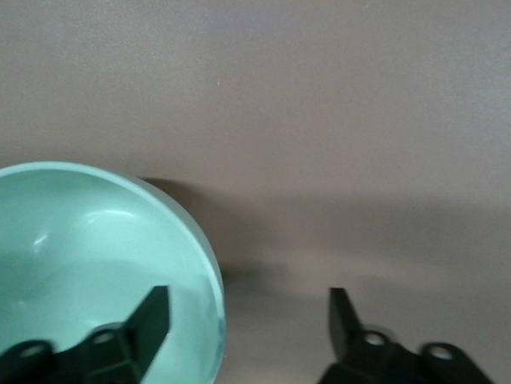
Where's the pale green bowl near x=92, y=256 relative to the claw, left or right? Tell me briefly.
Going by the photo, left.
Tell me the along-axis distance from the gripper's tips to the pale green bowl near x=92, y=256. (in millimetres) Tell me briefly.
18 mm in the pointing direction.
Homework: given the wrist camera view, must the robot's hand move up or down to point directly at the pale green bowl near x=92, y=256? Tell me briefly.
Up in the wrist-cam view.
